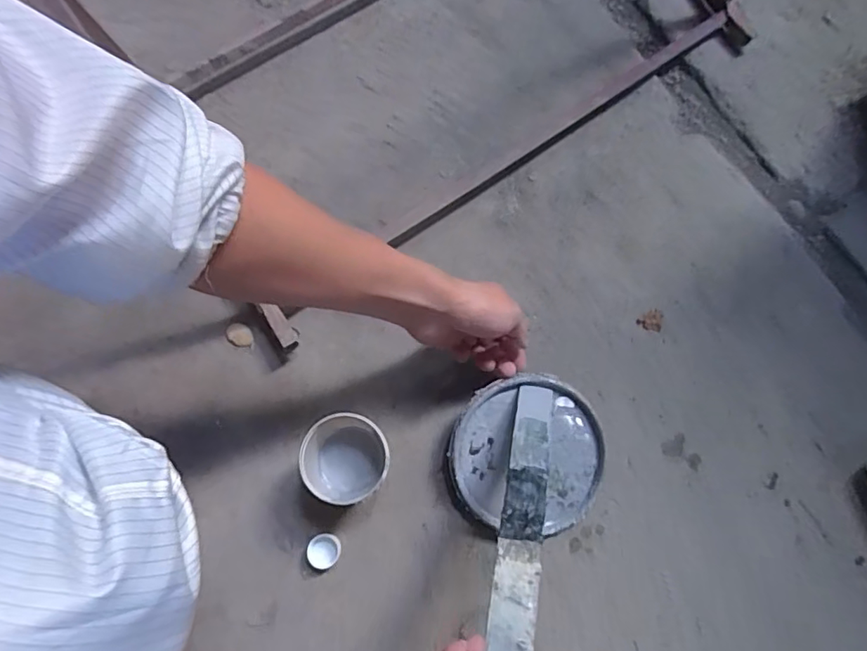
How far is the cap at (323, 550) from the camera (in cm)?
52.7
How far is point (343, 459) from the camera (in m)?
0.486
